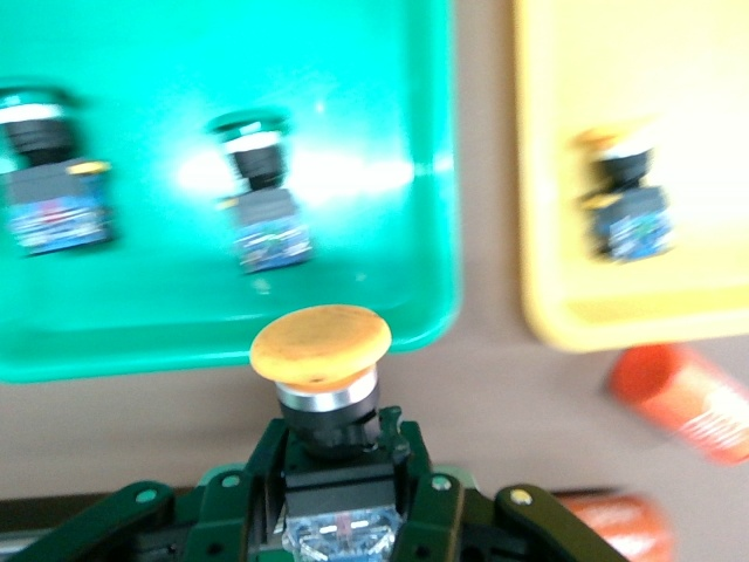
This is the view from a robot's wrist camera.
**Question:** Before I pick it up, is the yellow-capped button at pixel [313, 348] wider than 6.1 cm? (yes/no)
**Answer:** no

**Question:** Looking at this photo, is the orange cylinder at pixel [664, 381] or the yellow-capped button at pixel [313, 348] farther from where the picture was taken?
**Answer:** Probably the orange cylinder.

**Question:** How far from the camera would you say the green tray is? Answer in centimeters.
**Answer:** Estimated at 25.1 cm.

